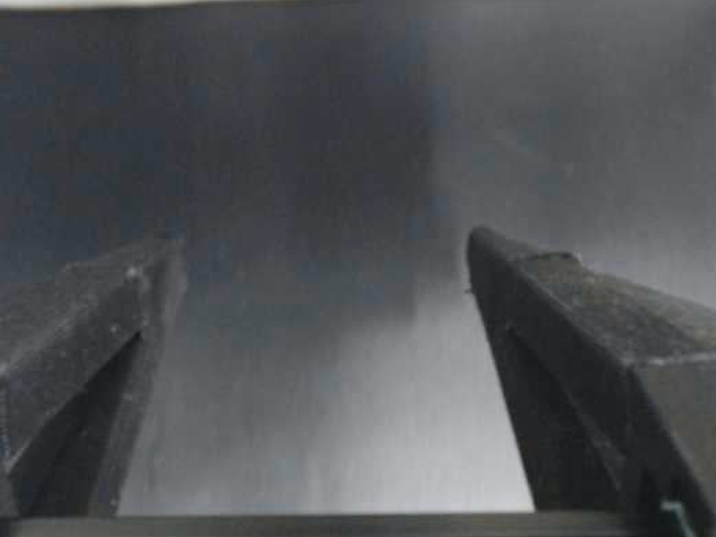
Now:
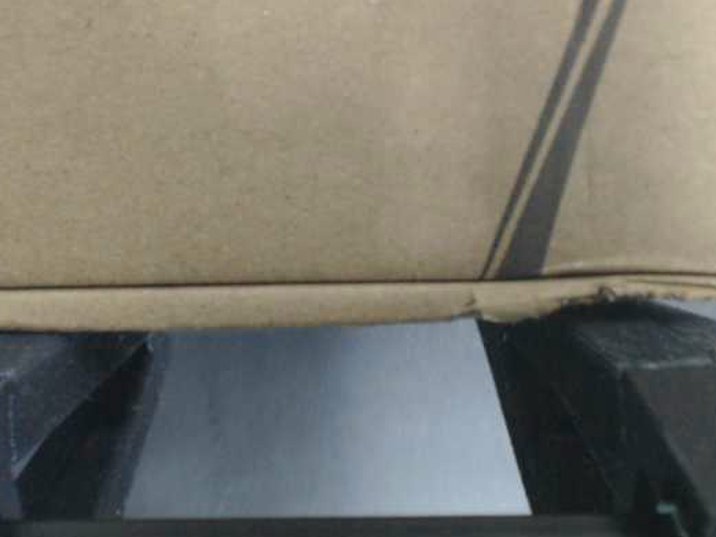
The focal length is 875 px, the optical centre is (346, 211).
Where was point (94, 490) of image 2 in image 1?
on the gripper
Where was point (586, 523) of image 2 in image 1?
on the gripper
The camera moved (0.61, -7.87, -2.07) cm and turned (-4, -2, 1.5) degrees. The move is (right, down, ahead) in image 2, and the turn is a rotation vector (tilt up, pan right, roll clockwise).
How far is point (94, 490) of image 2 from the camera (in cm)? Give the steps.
Match in image 1: it moves with the camera, so can't triangulate
Estimated depth: about 12.1 cm
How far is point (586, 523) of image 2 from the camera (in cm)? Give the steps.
Match in image 1: it moves with the camera, so can't triangulate
Estimated depth: about 8.2 cm
